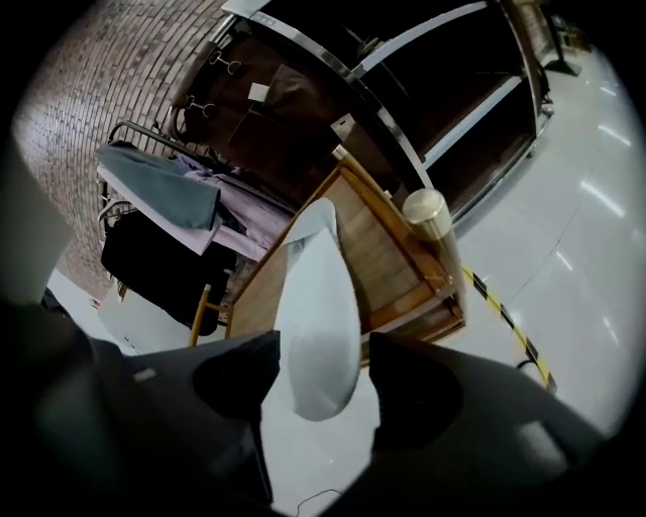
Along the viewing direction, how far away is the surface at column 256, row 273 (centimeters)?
44.0 centimetres
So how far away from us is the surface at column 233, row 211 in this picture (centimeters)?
41.9 centimetres
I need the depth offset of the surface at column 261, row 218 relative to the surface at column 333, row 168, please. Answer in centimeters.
10.8 centimetres
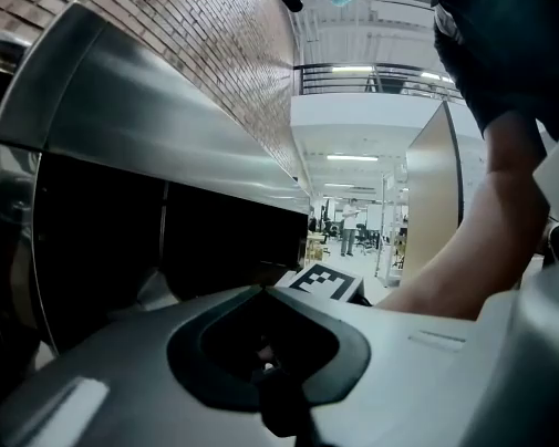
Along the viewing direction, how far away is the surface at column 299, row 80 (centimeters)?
259.6 centimetres
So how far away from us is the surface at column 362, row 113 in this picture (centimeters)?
219.6 centimetres
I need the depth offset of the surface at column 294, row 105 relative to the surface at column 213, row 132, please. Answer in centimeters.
231.6 centimetres
